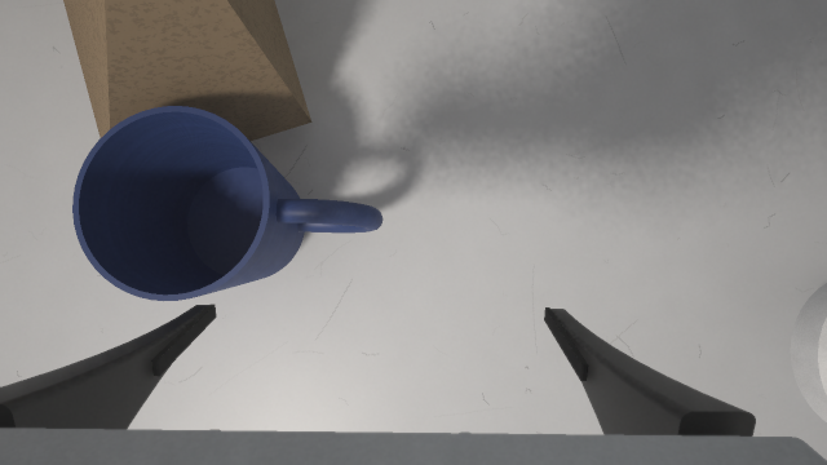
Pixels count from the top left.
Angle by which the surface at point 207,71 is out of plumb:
0 degrees
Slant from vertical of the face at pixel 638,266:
90 degrees
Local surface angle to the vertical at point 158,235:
4 degrees
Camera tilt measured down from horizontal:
85 degrees
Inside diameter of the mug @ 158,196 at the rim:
69 mm
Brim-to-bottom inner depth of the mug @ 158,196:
74 mm
